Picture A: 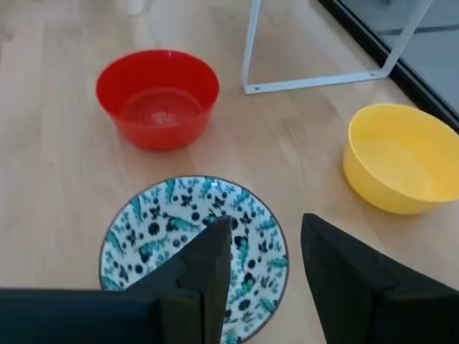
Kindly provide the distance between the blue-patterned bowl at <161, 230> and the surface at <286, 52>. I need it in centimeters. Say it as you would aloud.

thirty-two centimetres

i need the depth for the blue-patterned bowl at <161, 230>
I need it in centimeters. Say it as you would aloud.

twenty-four centimetres

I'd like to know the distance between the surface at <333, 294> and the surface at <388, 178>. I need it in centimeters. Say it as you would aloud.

twenty-eight centimetres

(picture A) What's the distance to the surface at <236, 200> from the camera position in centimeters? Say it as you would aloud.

twenty-three centimetres

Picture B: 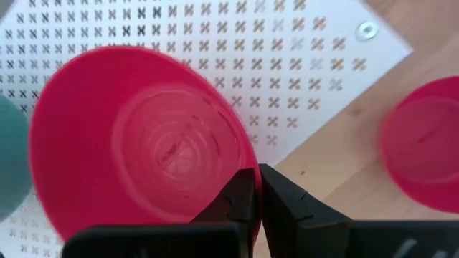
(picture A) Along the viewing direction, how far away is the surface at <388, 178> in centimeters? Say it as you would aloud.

thirty-two centimetres

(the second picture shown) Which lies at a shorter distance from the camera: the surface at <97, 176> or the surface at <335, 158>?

the surface at <97, 176>

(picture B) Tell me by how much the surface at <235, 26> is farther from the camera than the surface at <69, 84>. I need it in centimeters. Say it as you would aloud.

two centimetres

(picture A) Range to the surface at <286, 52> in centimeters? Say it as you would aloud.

forty-four centimetres

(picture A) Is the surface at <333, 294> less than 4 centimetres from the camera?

no

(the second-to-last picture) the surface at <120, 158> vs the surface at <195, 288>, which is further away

the surface at <120, 158>

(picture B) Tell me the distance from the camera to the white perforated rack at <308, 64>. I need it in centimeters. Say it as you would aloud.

thirteen centimetres

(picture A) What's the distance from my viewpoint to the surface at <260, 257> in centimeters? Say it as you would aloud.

twenty-three centimetres

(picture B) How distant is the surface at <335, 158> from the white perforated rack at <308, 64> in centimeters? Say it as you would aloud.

sixteen centimetres

